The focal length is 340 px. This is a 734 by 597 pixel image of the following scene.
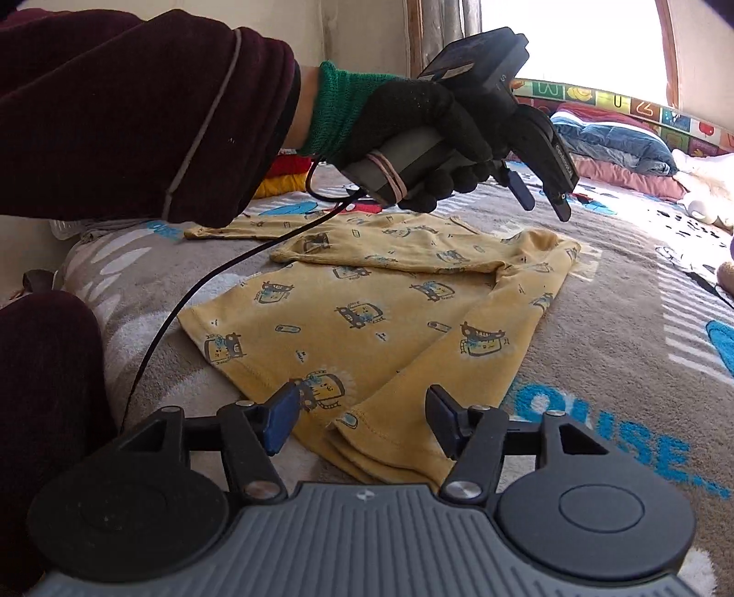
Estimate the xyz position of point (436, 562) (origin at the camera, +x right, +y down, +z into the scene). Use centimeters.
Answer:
(1.1, 3.7, 3.9)

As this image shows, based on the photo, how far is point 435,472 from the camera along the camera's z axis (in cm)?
13.0

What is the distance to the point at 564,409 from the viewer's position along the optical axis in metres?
0.152

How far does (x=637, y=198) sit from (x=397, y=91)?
0.913 m

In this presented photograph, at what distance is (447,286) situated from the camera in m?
0.267

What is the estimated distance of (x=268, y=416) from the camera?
95mm

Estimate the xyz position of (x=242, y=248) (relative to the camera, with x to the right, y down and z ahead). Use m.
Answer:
(-0.137, -0.070, 0.370)

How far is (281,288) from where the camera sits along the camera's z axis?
27.8 centimetres

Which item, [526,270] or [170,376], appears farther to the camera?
[526,270]

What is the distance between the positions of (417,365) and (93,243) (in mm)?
641

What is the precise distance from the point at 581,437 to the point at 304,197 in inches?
22.78

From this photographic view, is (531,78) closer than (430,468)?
No

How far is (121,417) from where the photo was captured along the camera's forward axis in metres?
0.181

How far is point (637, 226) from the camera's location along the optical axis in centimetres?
44.1

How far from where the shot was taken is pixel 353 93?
8.11 inches

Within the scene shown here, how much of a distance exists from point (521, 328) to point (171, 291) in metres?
0.301

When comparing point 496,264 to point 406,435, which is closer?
point 406,435

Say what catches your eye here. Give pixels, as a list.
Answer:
- black cable (206, 277)
